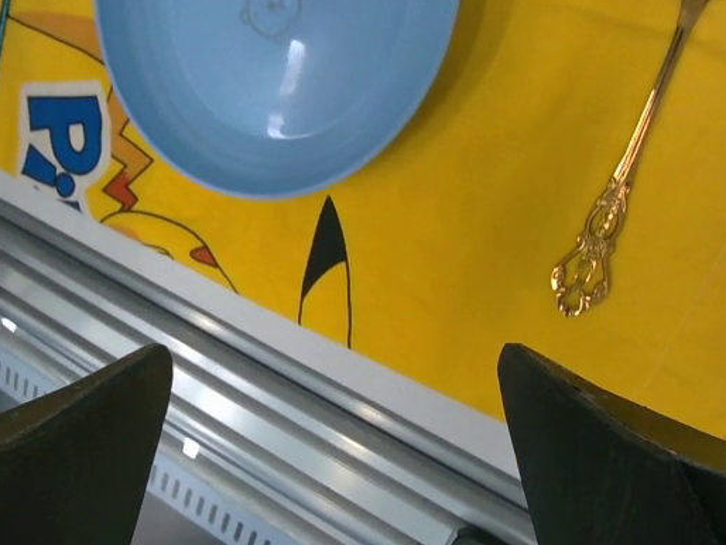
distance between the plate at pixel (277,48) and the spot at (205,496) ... 294 mm
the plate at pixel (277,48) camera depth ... 284 mm
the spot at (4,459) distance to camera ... 74 mm
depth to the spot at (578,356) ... 264 mm
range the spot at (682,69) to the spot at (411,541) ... 280 mm
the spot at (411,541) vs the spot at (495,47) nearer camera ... the spot at (495,47)
